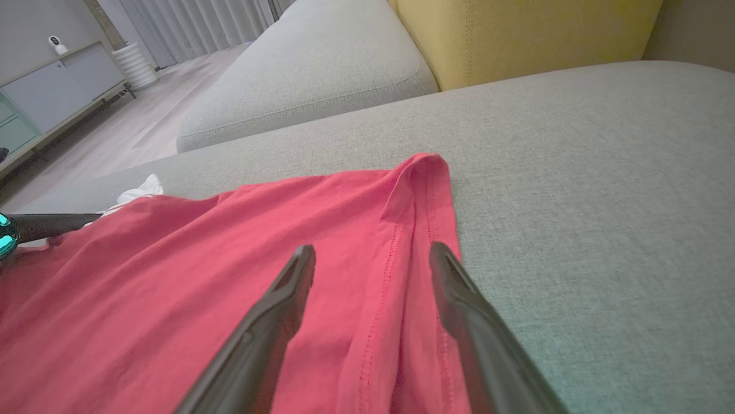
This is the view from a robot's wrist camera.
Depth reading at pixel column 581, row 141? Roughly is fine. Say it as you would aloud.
Two hundred nineteen millimetres

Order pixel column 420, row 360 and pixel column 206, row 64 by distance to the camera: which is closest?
Pixel column 420, row 360

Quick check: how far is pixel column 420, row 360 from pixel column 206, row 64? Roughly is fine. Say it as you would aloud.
Three thousand six hundred eight millimetres

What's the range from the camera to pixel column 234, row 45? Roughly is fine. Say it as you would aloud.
Three thousand one hundred eighty-seven millimetres

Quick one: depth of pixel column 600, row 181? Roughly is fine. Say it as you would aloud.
One hundred eighty-seven millimetres

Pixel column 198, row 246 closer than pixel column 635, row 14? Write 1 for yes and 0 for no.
1

